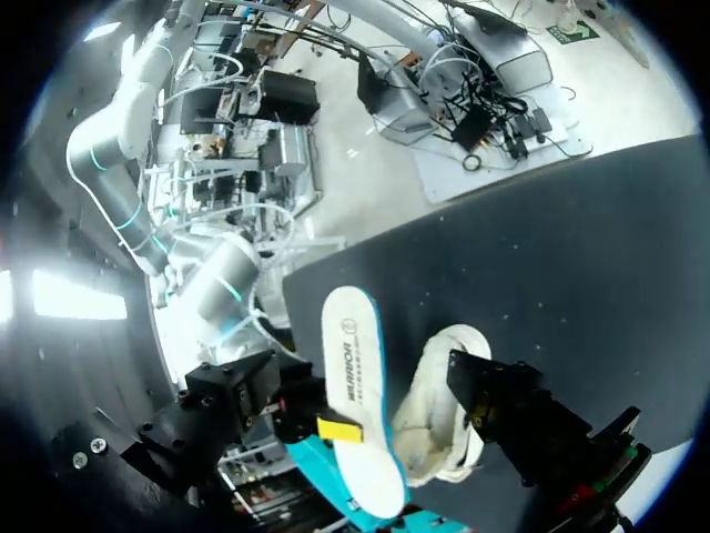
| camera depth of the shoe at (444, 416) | 11 inches. |
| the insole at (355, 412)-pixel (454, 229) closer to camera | The insole at (355, 412). |
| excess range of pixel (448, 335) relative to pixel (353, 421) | 3 inches. |
